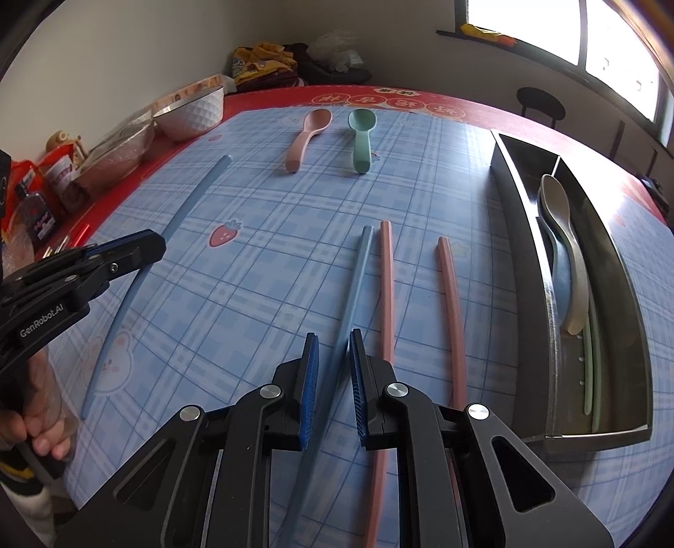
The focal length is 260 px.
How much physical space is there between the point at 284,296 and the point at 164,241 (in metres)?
0.09

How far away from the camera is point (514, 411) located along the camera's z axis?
95 mm

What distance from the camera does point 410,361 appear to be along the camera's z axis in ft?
0.40

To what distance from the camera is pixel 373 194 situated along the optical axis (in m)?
0.20

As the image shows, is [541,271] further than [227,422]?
Yes

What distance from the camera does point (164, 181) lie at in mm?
279

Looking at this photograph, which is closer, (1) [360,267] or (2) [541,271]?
(2) [541,271]

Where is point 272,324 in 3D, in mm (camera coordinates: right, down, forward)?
(-33, 25, 141)

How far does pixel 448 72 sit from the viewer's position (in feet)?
2.66

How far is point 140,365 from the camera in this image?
128mm

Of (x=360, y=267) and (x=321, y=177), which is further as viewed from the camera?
(x=321, y=177)

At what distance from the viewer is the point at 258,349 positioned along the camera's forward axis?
132 mm

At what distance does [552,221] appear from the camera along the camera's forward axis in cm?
14.5

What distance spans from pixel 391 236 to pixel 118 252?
16.9 centimetres

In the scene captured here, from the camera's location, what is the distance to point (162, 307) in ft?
0.51

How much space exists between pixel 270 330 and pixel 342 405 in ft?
0.18

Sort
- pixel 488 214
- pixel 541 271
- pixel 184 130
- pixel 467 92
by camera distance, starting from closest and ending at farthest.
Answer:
pixel 541 271 < pixel 488 214 < pixel 184 130 < pixel 467 92

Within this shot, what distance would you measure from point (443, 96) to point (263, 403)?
2.026 feet

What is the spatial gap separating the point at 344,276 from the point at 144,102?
34.10 inches

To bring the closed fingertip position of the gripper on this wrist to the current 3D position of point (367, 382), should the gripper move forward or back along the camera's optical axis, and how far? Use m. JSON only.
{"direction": "back", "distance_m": 0.046}

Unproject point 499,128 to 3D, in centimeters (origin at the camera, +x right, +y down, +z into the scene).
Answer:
(27.6, -25.1, 31.0)

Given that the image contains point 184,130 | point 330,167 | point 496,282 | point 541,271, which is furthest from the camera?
point 184,130

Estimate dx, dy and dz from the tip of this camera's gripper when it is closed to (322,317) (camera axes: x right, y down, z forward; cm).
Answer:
(-0.7, -1.6, 1.2)

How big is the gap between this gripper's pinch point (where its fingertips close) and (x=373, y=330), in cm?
2.3

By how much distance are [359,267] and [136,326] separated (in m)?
0.16

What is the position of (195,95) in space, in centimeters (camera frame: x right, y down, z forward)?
(-29.5, -39.5, 39.6)

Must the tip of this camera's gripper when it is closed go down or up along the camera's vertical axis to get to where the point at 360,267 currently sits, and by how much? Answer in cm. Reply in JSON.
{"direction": "up", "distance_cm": 4.4}
